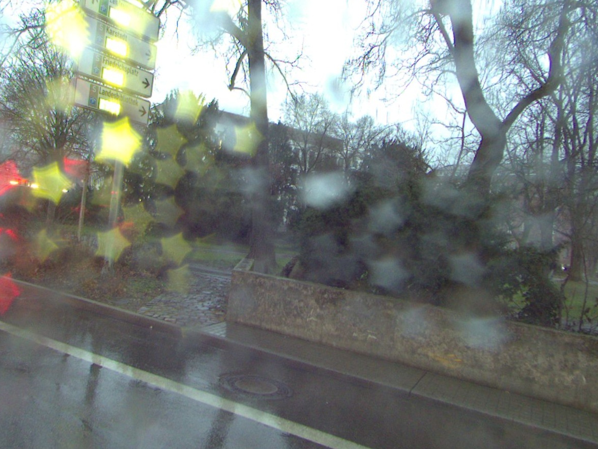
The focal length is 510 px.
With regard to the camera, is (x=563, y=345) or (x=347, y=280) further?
(x=347, y=280)

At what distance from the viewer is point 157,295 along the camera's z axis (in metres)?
9.21

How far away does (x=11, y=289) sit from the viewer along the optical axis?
8.75m

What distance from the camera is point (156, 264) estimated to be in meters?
11.7

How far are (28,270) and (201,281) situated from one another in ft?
13.1

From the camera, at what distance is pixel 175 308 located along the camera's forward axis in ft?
27.0

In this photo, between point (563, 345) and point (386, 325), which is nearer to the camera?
point (563, 345)

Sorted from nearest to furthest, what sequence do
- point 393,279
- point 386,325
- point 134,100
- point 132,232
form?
point 386,325
point 393,279
point 134,100
point 132,232

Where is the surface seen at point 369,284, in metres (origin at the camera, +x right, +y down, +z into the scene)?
(1.09, 0.91, 8.13)

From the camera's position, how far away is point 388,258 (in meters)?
7.92

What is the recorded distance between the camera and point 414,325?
6577 millimetres

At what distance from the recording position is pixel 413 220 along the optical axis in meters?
7.82

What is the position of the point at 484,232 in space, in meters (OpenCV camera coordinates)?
(2.78, 0.13, 8.00)

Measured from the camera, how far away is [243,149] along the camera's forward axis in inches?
1681

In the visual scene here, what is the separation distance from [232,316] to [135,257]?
5693 millimetres

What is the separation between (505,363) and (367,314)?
1.68 metres

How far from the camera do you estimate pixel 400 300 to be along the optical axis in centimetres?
767

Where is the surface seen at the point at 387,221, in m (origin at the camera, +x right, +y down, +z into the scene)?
(1.39, -0.04, 8.24)

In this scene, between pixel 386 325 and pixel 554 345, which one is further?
pixel 386 325

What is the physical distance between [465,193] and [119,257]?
8.11m

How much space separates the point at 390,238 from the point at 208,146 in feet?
82.6

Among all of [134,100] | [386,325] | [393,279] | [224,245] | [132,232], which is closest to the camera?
[386,325]

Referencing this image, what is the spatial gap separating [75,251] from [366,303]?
734cm
